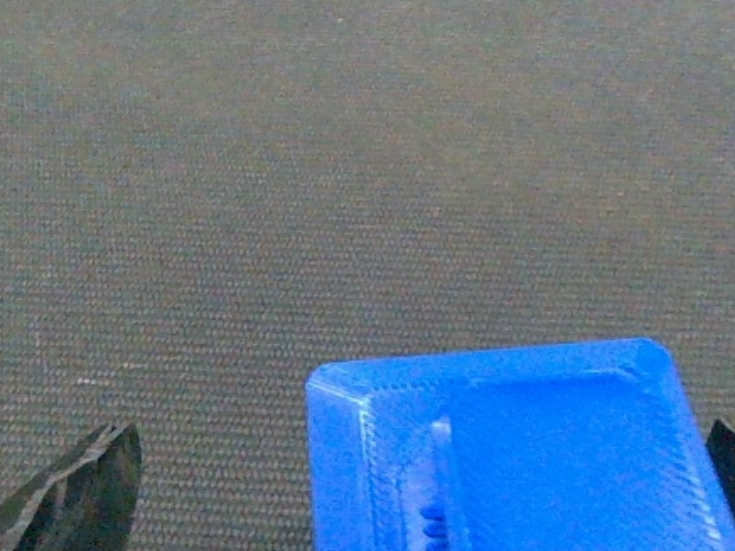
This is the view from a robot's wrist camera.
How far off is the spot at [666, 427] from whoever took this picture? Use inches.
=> 2.8 inches
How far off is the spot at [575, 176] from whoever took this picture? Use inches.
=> 7.9 inches
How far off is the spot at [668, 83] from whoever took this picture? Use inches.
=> 9.0 inches
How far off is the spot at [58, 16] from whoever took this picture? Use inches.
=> 9.6 inches
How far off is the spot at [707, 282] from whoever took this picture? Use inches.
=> 7.0 inches
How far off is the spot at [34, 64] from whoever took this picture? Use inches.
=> 9.0 inches
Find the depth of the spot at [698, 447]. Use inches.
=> 2.8 inches
